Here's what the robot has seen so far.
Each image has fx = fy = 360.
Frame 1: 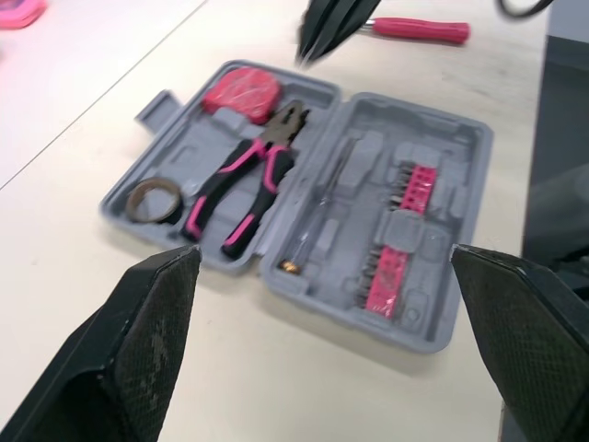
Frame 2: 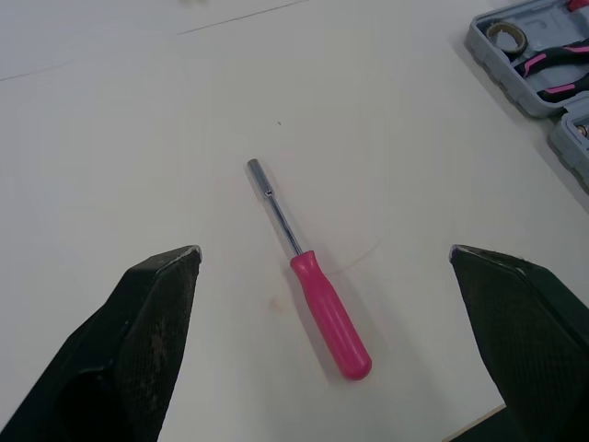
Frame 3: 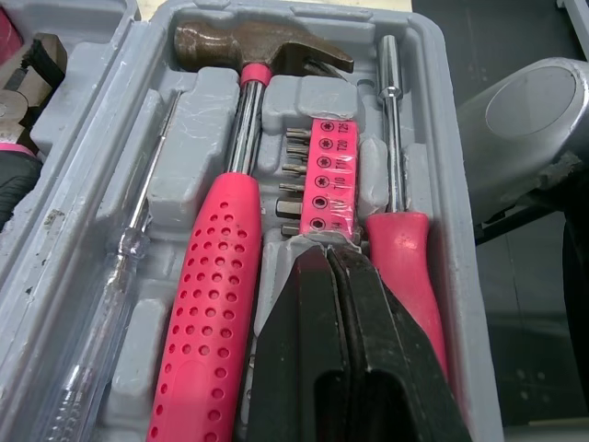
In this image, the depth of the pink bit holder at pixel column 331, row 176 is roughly 0.120 m.
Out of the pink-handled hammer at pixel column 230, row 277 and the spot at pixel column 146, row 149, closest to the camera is the pink-handled hammer at pixel column 230, row 277.
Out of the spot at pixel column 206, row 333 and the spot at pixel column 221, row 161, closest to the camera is the spot at pixel column 206, row 333.
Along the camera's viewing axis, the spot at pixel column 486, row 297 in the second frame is 0.086 m out.
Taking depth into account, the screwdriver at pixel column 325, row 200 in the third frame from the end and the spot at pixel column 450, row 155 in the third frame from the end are 0.113 m apart.
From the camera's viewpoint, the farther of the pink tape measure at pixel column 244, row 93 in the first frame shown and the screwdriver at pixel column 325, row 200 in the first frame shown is the pink tape measure.
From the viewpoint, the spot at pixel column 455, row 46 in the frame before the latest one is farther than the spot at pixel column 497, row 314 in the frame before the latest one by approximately 0.268 m.
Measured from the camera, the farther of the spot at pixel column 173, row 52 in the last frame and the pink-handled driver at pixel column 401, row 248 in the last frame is the spot at pixel column 173, row 52 in the last frame.
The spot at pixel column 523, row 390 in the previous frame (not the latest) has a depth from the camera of 0.072 m.
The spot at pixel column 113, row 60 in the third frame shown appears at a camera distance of 0.132 m.
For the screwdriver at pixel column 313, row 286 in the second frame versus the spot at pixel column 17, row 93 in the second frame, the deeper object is the spot at pixel column 17, row 93 in the second frame.
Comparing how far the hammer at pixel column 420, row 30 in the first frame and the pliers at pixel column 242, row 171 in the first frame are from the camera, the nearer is the pliers.
